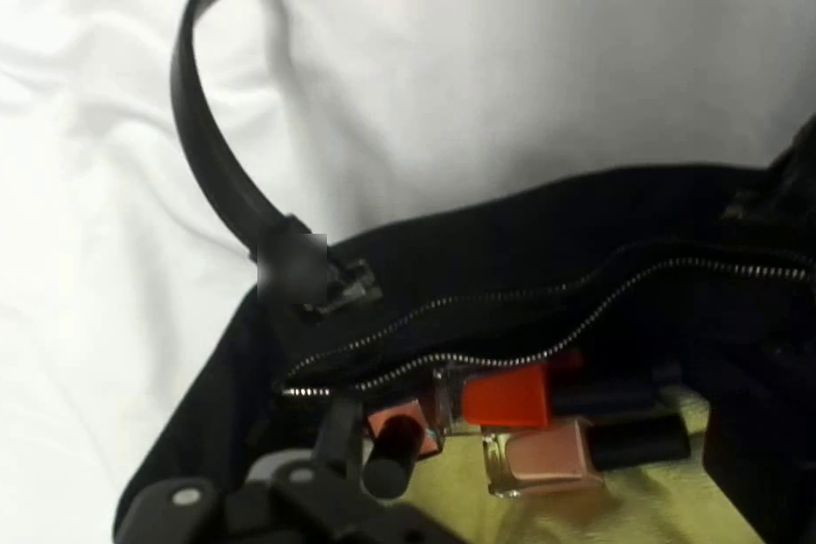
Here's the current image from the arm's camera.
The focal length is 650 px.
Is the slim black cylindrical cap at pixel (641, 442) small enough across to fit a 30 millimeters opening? Yes.
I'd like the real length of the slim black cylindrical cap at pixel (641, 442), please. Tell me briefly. About 37 millimeters.
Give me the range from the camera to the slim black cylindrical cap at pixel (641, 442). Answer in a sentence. It's 250 millimeters away.
